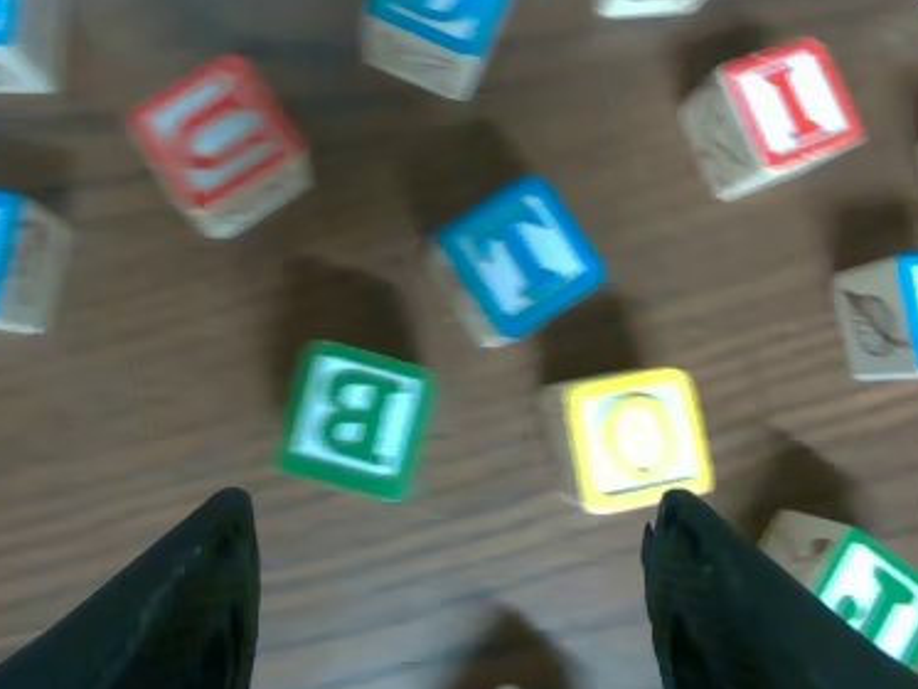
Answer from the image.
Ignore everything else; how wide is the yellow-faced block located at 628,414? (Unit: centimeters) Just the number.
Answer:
3.2
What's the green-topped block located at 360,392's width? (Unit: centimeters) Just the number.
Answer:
3.0
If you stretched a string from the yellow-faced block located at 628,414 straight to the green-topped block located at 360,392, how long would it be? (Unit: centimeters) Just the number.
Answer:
6.0
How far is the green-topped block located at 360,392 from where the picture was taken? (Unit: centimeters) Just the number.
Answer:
17.6
